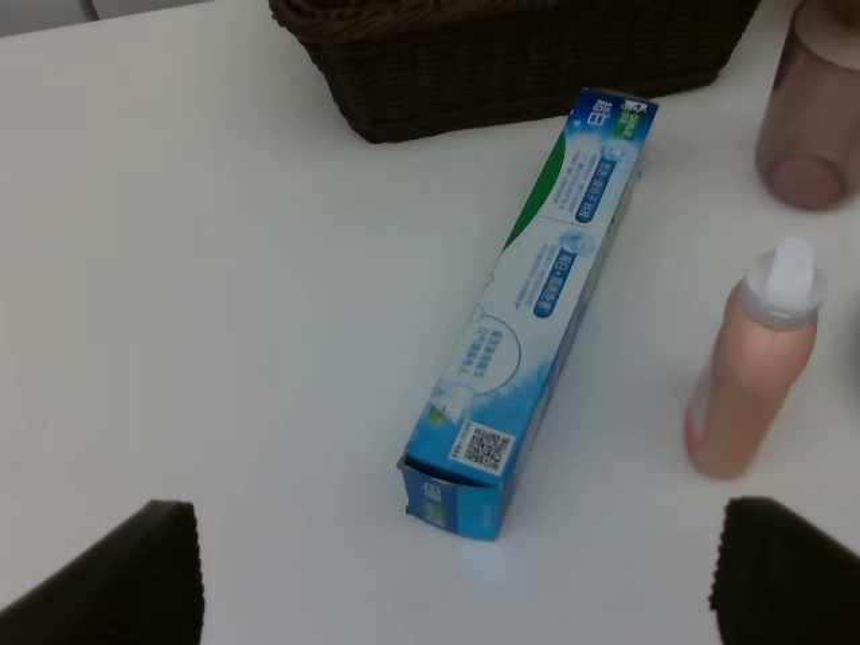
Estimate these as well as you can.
Suppose a camera move to centre the pink bottle located at x=762, y=348 is too small. Which side of centre will the pink bottle located at x=762, y=348 still be on, right or left? Right
After mirroring the image left-to-right, is the pink bottle located at x=762, y=348 on the right or left side? Left
